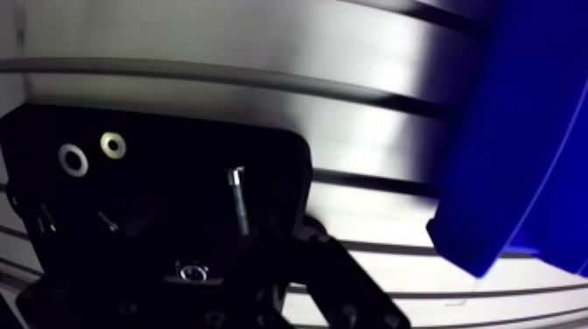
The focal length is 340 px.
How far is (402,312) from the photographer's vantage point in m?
0.09

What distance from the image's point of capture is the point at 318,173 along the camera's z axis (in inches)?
7.69

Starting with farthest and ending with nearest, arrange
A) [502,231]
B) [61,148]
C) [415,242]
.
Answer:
[415,242], [61,148], [502,231]

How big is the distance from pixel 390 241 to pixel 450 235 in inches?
2.28

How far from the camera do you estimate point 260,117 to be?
0.17 metres

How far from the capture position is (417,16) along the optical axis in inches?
5.80

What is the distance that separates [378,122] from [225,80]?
0.271 feet

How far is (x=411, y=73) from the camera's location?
158 millimetres

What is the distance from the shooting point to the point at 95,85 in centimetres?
16.0

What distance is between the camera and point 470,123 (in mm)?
160

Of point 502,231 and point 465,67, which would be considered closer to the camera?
point 502,231

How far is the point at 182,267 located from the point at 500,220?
0.19m

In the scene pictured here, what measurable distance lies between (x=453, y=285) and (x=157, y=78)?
0.858ft

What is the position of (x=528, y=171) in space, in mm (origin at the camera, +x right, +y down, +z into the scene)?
(96, -1, 111)

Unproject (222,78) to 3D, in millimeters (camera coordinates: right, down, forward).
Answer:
(-35, -49, 165)

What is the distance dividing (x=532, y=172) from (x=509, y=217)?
22 mm

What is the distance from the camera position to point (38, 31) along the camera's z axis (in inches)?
5.51

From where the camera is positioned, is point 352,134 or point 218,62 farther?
point 352,134

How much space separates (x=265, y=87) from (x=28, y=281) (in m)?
0.32

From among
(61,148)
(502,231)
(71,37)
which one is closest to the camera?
(502,231)

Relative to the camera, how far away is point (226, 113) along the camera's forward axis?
17.0cm

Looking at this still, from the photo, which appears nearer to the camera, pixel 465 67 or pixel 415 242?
pixel 465 67

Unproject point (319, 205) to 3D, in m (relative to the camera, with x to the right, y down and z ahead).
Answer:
(0.017, 0.019, 0.200)
